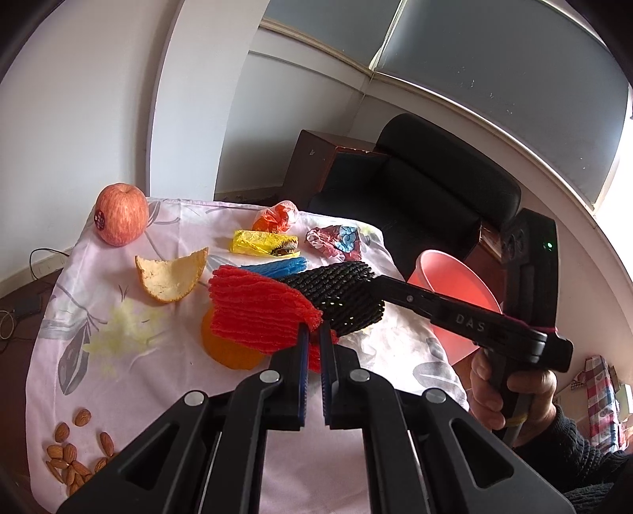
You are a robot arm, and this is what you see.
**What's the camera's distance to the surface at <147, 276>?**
22.1 centimetres

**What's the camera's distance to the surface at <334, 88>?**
114.1 centimetres

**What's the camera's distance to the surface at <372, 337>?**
29.4 centimetres

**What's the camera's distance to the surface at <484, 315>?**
11.9 centimetres

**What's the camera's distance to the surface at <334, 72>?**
102.2 centimetres

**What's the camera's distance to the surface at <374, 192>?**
108.7 centimetres

